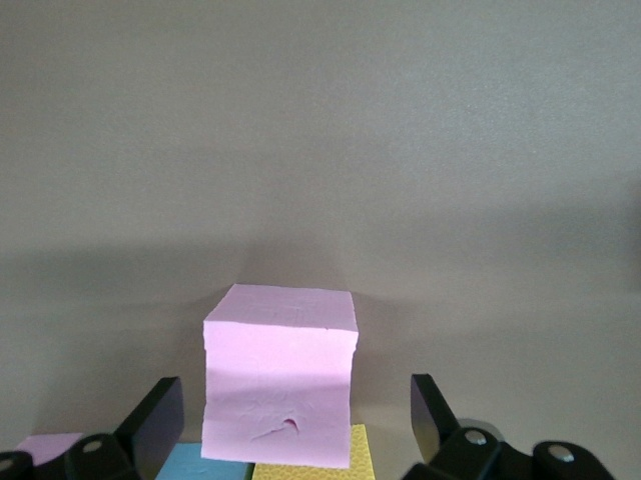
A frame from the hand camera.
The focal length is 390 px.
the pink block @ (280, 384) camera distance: 6.0 inches
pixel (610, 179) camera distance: 8.0 inches
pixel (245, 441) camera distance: 6.0 inches
